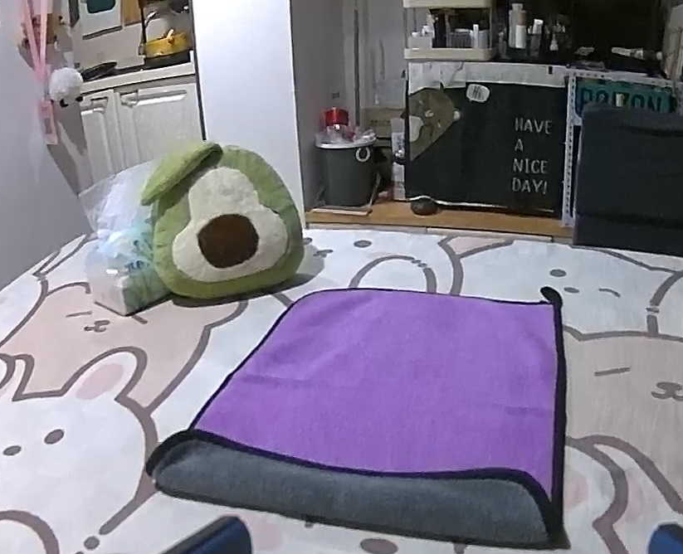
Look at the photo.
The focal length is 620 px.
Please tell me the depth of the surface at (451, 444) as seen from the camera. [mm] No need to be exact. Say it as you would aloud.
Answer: four hundred forty-one millimetres
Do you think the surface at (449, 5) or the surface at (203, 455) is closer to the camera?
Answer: the surface at (203, 455)
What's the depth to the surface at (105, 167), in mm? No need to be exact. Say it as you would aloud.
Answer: two thousand eight hundred eleven millimetres
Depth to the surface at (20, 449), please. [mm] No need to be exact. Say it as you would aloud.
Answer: four hundred ninety-two millimetres
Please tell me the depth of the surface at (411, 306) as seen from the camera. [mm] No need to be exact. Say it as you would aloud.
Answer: six hundred forty-one millimetres
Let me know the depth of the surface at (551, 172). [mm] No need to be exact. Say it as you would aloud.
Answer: two thousand two hundred one millimetres
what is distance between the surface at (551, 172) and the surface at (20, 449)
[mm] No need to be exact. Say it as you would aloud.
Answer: two thousand eighty-six millimetres
